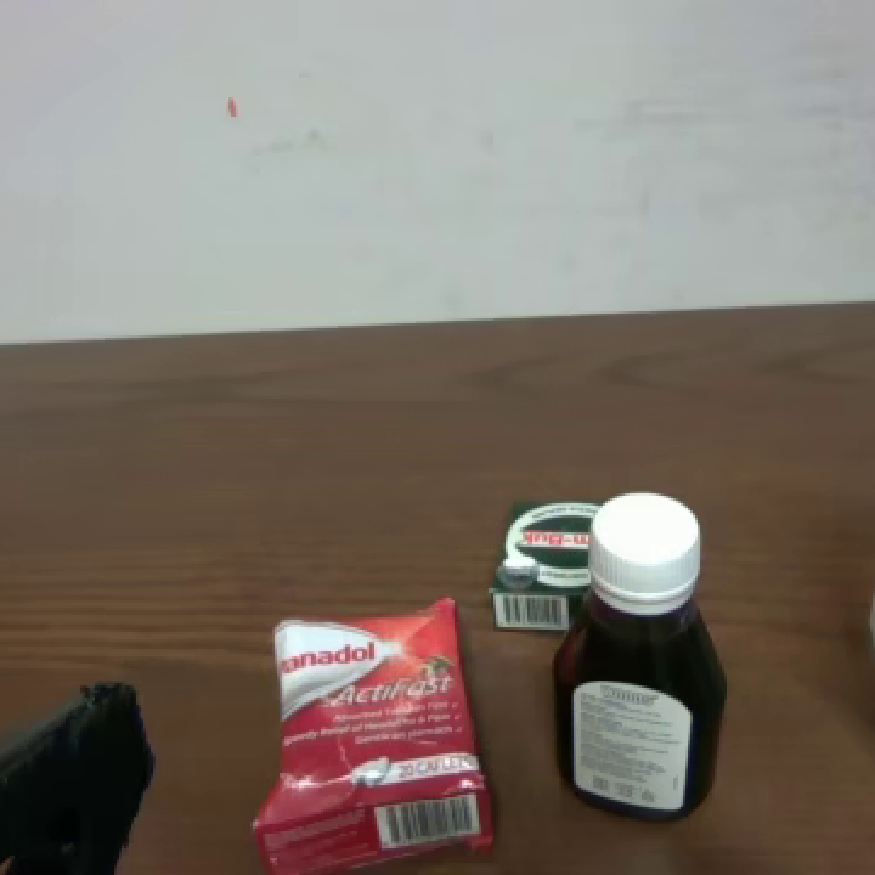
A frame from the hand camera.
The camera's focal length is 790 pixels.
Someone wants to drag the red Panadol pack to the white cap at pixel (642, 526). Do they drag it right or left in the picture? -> right
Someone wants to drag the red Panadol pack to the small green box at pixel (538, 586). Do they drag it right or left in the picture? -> right
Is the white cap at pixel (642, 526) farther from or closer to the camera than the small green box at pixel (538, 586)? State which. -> closer
